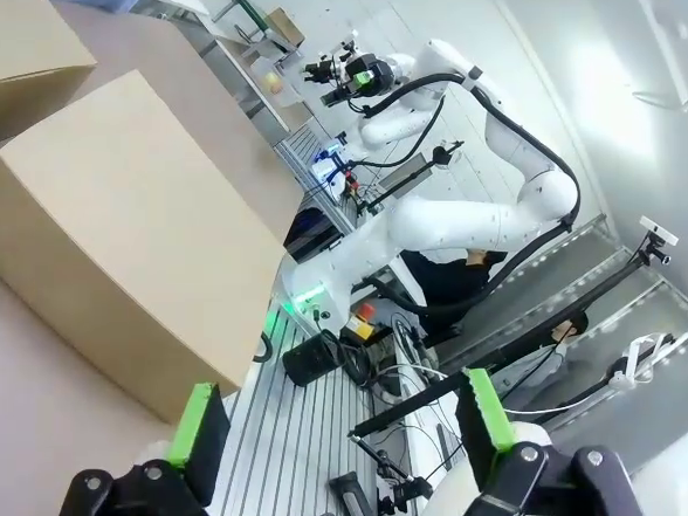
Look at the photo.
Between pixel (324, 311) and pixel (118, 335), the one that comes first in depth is pixel (118, 335).
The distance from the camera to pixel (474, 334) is 3699 mm.
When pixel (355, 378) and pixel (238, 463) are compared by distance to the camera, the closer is pixel (238, 463).
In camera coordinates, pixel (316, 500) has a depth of 624 mm.
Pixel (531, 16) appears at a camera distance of 2737 mm.
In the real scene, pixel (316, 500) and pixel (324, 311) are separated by 454 mm, point to point.
